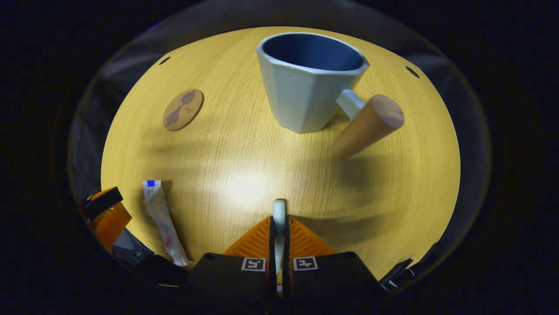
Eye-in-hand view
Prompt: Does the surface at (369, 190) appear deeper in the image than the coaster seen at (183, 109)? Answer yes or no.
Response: no

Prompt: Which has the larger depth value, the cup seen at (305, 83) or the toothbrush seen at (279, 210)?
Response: the toothbrush

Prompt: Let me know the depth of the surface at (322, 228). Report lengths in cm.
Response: 12.8 centimeters

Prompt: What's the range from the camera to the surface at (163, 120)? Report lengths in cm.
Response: 15.7 centimeters

